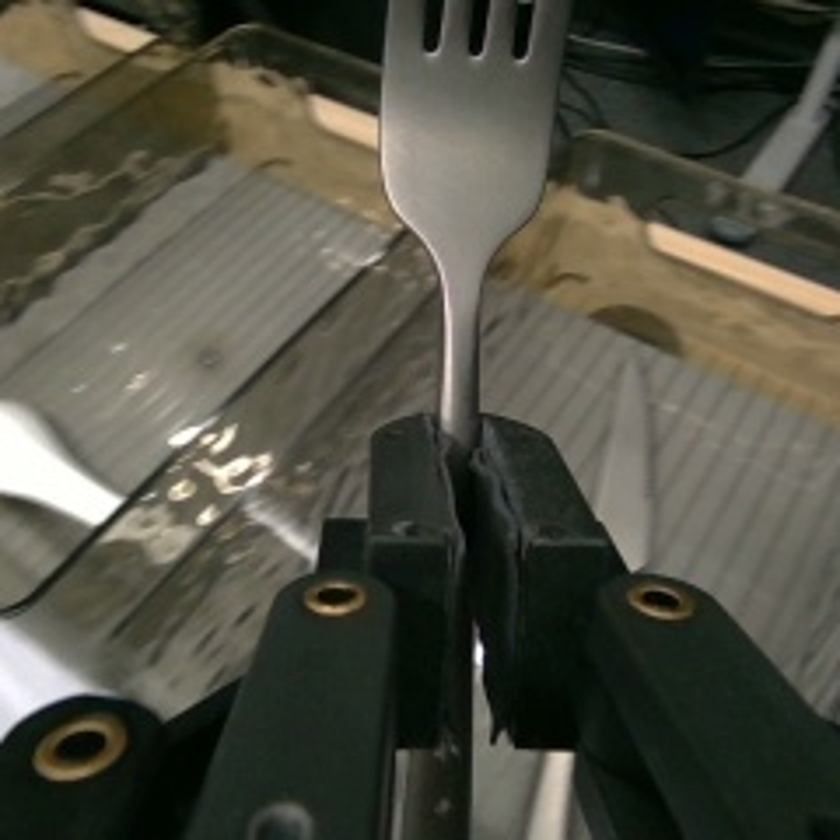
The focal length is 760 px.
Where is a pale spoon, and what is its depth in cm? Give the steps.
Location: (12, 453)
Edges: (17, 499), (41, 422)
Span in pixels = sqrt((41 - 17)^2 + (499 - 422)^2) = 81 px
Real span ≈ 3.3 cm
Distance = focal length * real span / span in pixels = 760 * 3.3 / 81 = 31.0 cm
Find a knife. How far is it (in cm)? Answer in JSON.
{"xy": [628, 460], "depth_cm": 29.3}
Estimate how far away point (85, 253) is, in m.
0.382
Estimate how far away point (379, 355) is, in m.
0.241
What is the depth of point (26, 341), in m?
0.352
